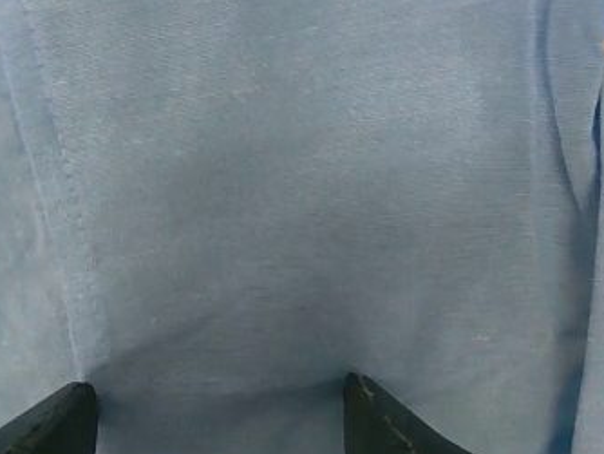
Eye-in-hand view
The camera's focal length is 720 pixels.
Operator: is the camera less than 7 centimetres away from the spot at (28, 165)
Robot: nope
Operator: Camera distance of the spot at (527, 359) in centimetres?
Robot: approx. 15.0 centimetres
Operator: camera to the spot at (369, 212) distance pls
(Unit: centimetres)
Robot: approx. 13.9 centimetres
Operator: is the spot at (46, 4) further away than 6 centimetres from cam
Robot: yep
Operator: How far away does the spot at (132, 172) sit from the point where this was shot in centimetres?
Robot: approx. 13.5 centimetres
